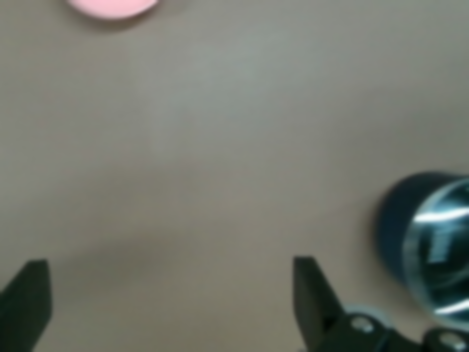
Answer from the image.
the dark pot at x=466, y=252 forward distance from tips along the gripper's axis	25.2 cm.
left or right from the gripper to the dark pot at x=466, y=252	Right.
